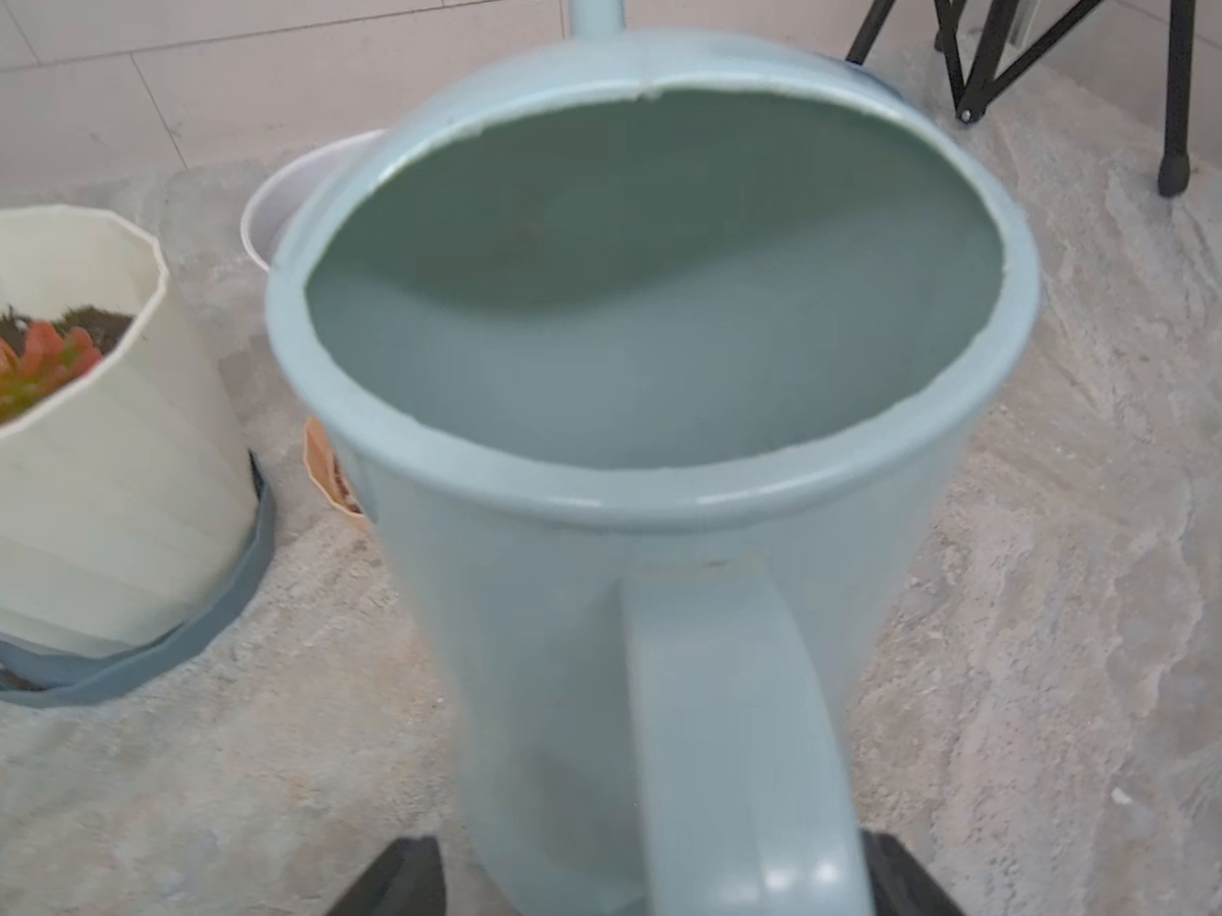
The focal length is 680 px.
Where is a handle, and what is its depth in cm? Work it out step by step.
Position in the image: (752, 869)
Opposite edges: (641, 820), (851, 805)
Size in the image = sqrt((851 - 641)^2 + (820 - 805)^2) = 211 px
Actual size: about 1.7 cm
Depth = focal length * actual size / size in the image = 680 * 1.7 / 211 = 5.5 cm
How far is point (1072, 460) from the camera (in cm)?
32.8
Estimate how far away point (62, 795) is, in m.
0.245
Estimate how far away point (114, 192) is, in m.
0.487
